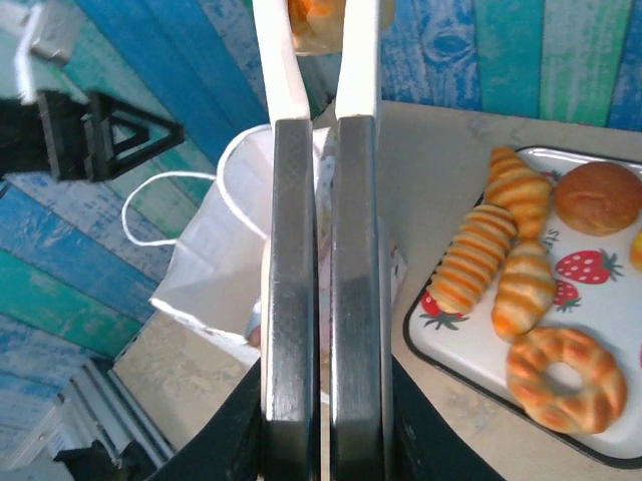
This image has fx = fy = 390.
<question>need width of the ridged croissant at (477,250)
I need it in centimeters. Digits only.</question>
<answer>6.2</answer>
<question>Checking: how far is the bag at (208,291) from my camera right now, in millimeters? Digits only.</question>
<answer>389</answer>
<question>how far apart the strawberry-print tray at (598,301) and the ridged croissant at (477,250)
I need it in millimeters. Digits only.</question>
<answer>138</answer>
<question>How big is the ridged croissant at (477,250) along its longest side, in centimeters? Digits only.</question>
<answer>14.8</answer>
